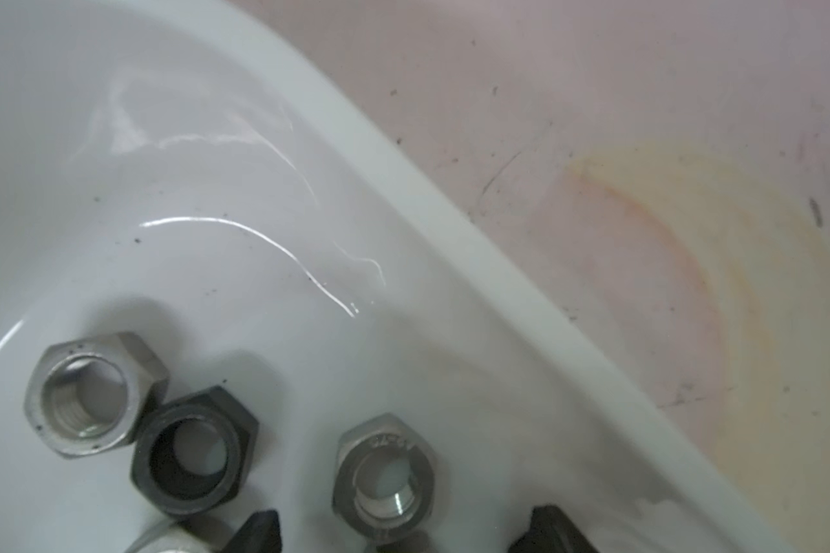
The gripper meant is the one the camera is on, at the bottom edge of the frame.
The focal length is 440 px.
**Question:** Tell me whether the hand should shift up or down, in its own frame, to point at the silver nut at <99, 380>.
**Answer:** It's up.

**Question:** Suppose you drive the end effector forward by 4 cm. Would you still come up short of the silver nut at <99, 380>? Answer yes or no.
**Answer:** No

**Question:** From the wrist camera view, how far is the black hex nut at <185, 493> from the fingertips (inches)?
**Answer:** Approximately 2.0 in.

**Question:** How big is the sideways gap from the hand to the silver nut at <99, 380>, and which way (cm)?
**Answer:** Should be 7.0 cm to the left.

